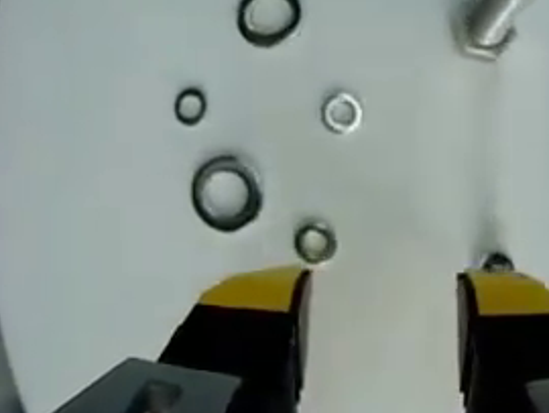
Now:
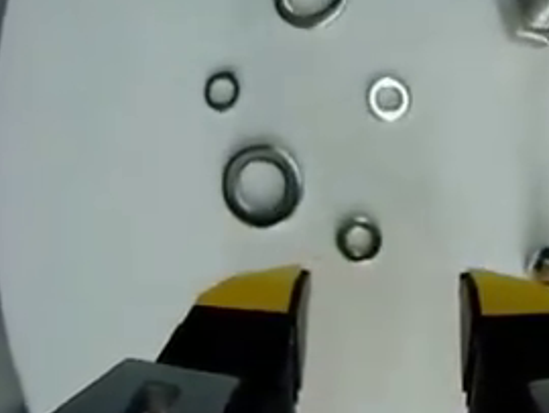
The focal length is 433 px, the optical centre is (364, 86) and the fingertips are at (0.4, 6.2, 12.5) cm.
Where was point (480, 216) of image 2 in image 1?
[430, 222]
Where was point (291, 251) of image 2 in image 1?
[255, 253]
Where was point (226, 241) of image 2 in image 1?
[196, 244]
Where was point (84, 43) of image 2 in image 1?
[66, 60]
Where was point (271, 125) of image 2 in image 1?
[235, 138]
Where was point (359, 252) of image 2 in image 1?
[314, 255]
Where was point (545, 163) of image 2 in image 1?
[492, 173]
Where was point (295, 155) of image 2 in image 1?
[257, 166]
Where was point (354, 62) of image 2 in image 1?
[312, 78]
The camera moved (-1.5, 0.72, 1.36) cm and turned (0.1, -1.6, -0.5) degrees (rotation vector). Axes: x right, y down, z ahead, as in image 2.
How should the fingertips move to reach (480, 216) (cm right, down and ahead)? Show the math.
In image 1: (430, 222)
Lens distortion: too large to triangulate
Estimated depth ≈ 17.2 cm
Right of the camera ≈ 4.9 cm
Down from the camera ≈ 5.5 cm
Offset = (right, down, depth) − fingertips = (4.9, 5.5, 17.2) − (0.4, 6.2, 12.5) = (4.5, -0.7, 4.7) cm
Between the fingers? no
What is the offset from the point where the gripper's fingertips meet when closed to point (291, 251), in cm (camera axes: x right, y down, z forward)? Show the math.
In image 1: (255, 253)
Lens distortion: too large to triangulate
Estimated depth ≈ 16.9 cm
Right of the camera ≈ -3.0 cm
Down from the camera ≈ 6.8 cm
Offset = (right, down, depth) − fingertips = (-3.0, 6.8, 16.9) − (0.4, 6.2, 12.5) = (-3.4, 0.6, 4.4) cm
Between the fingers? no
